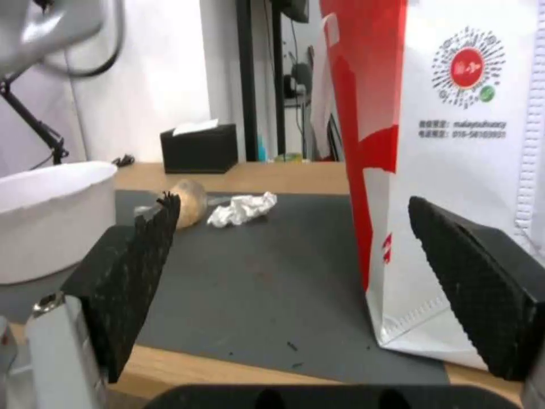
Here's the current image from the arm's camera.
### Please compute the straight-line distance between the surface at (190,58) and the bowl at (51,216). Tell me briefly.
About 65.7 centimetres.

### At what distance from the camera does the bowl at (51,216) appear? Tell me briefly.
I'd say 39.2 centimetres.

### Which is further off, the surface at (167,87) or the surface at (32,265)? Tell me briefly.
The more distant is the surface at (167,87).

### Of the surface at (422,347) and the crumpled tissue at (241,208), which is a longer way from the camera? Tell me briefly.
the crumpled tissue at (241,208)

